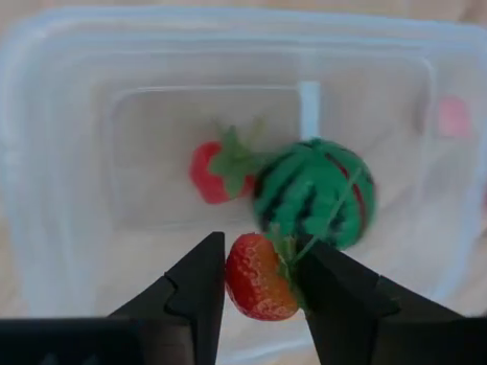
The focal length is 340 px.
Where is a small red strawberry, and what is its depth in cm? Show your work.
Location: (258, 276)
Edge pixels: (237, 239), (272, 320)
Apparent size = √((272 - 237)² + (320 - 239)²) = 88 px
Actual size ≈ 2.5 cm
Distance from the camera = focal length × actual size / apparent size = 340 × 2.5 / 88 = 9.7 cm
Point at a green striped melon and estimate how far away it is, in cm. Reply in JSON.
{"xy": [314, 205], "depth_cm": 15.5}
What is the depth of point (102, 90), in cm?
16.4
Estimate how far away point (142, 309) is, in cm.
6.0
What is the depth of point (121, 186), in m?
0.181
